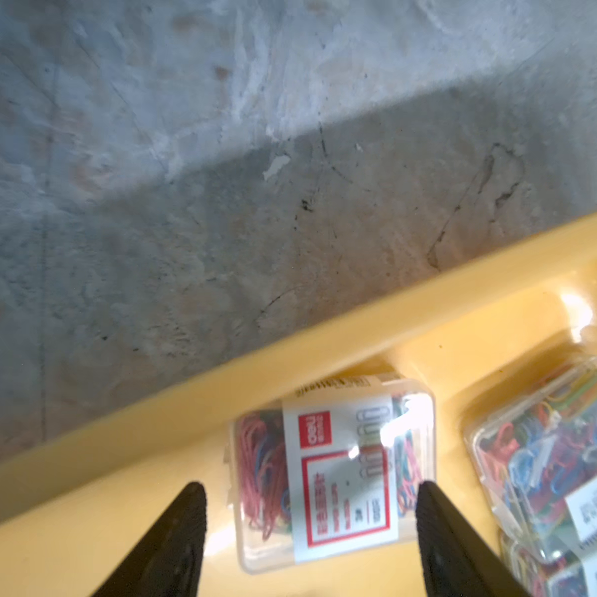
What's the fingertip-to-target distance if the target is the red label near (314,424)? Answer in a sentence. The distance separating the red label near (314,424) from the fingertips is 19 mm.
